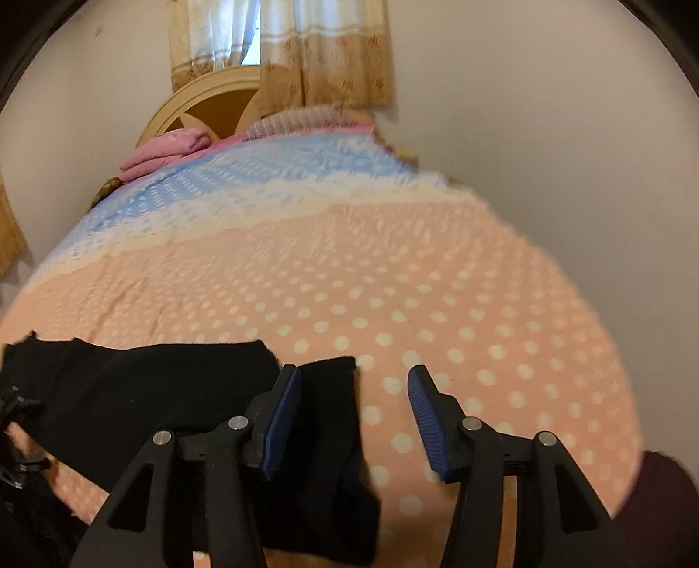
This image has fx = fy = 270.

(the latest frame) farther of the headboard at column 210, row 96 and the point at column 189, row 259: The headboard at column 210, row 96.
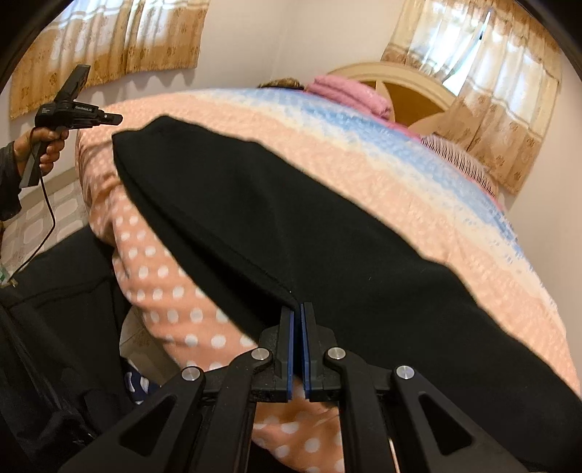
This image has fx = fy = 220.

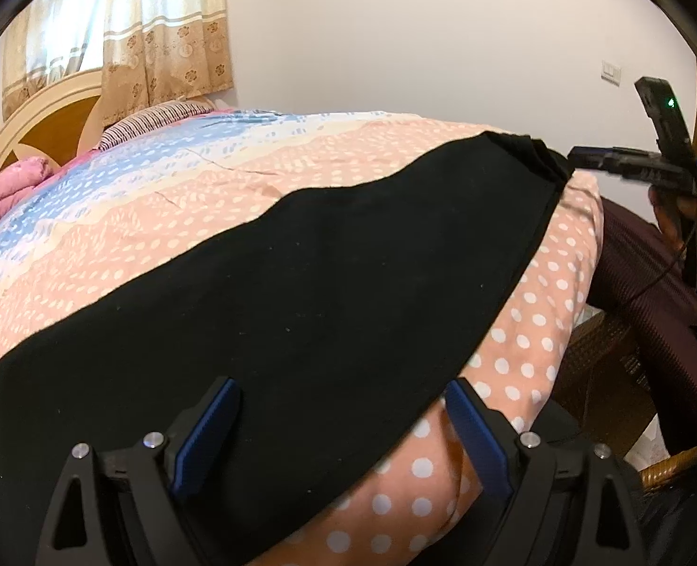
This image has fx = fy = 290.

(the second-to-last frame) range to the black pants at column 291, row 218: 18.3 cm.
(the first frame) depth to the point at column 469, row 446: 6.8 cm.
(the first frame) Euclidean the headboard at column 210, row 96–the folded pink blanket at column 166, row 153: 54.3 cm.
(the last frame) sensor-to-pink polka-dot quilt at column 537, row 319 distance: 14.4 cm.
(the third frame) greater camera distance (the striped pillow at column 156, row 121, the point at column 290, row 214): The striped pillow at column 156, row 121.
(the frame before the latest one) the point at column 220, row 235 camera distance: 15.7 cm.
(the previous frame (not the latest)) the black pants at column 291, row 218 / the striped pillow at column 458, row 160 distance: 158.8 cm.
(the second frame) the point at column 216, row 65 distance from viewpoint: 137.4 cm.
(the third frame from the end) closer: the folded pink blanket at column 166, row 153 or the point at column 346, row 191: The point at column 346, row 191.
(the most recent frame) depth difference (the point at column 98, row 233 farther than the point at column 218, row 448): 16.6 cm.
